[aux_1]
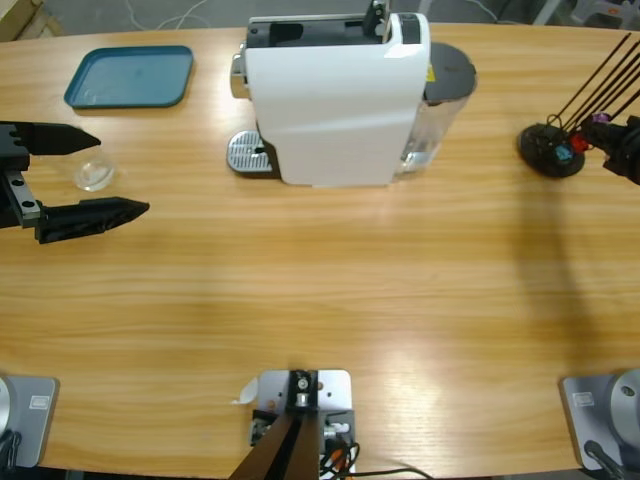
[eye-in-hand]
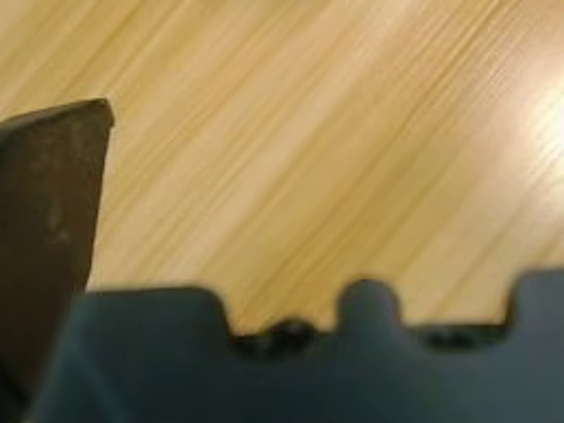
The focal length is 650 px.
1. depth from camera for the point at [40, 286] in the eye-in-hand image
About 10 centimetres from the camera.
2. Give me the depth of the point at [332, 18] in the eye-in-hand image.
The depth is 31 centimetres.
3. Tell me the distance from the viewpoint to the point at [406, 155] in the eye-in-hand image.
Roughly 30 centimetres.
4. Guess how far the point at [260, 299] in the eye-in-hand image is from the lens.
30 centimetres.
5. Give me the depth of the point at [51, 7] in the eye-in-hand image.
Roughly 33 centimetres from the viewpoint.
